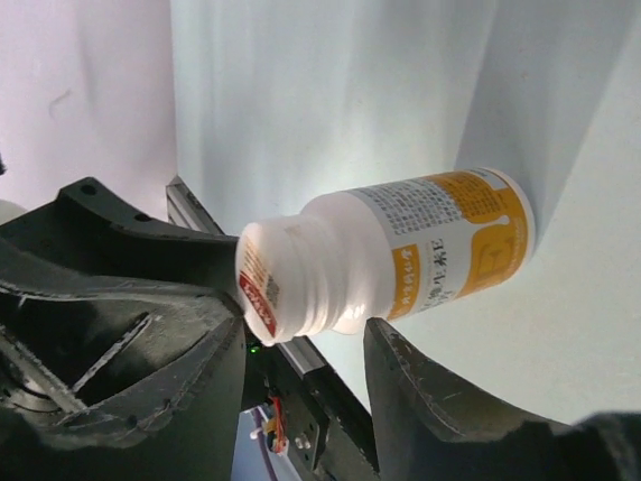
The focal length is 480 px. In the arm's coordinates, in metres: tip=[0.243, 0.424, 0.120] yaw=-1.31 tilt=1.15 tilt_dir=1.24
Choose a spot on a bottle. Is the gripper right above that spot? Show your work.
Bottle: pixel (390, 247)
Going straight down, the gripper lands at: (324, 321)
Gap right in the image ≈ -0.001 m
Gap up in the image ≈ 0.021 m
Image right, in the arm's axes = (cos(yaw), sin(yaw)) = (cos(-1.31), sin(-1.31)) = (0.258, -0.966)
Image up, in the arm's axes = (-sin(yaw), cos(yaw)) = (0.966, 0.258)
Move = gap right × image right + gap up × image up = -0.001 × (0.258, -0.966) + 0.021 × (0.966, 0.258) = (0.020, 0.006) m
Target = tip + move = (0.243, 0.424) + (0.020, 0.006) = (0.263, 0.430) m
Distance to move = √(0.020² + 0.006²) = 0.021 m
Lined up (within 0.02 m)? 0.021 ≥ 0.02, so no
